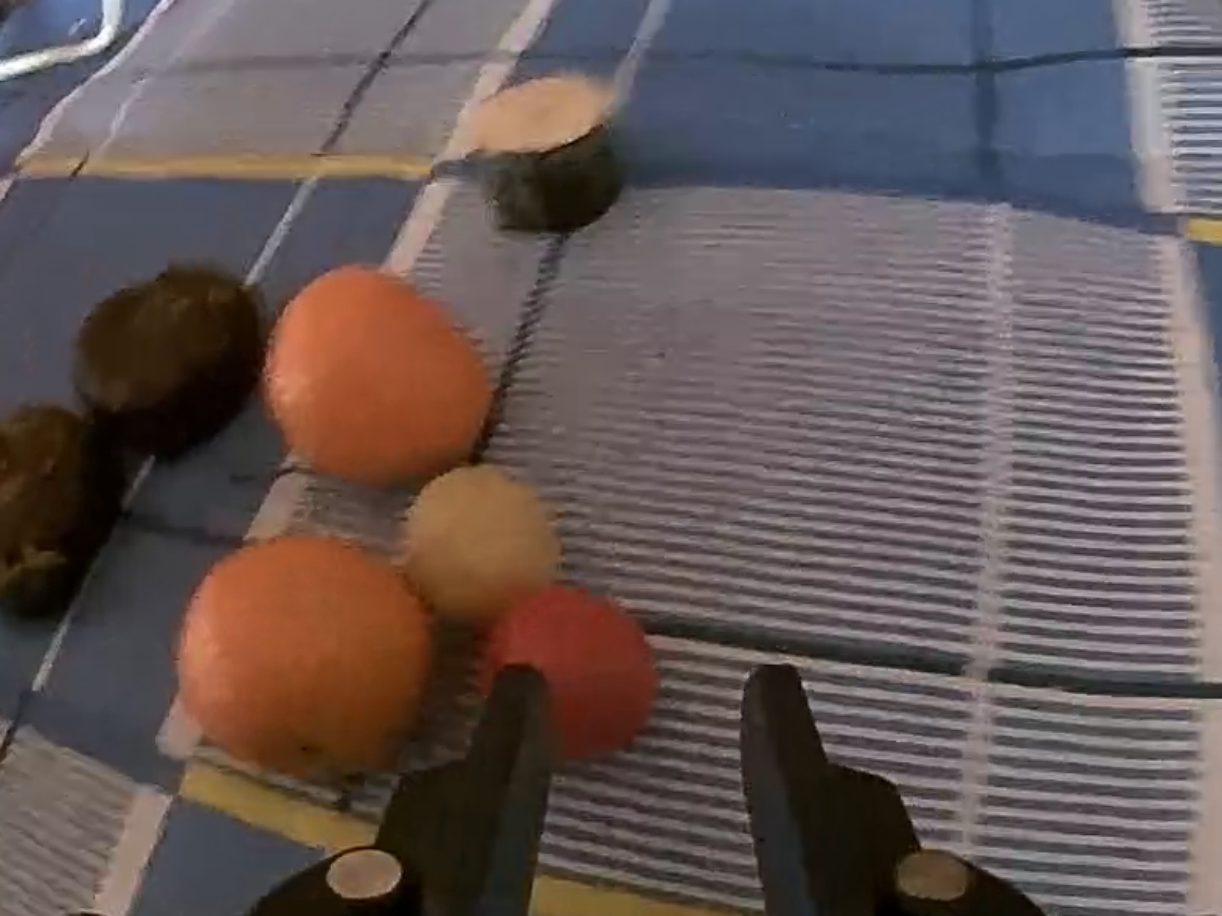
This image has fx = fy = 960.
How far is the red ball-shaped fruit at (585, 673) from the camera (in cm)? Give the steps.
Physical size ≈ 2.6 cm
Opposite edges: (522, 600), (639, 735)
Size in pixels = √((639 - 522)² + (735 - 600)²) = 179 px
Distance = focal length × physical size / size in pixels = 960 × 2.6 / 179 = 13.9 cm
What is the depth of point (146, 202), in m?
0.25
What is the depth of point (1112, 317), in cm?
17.9
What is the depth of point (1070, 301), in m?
0.18
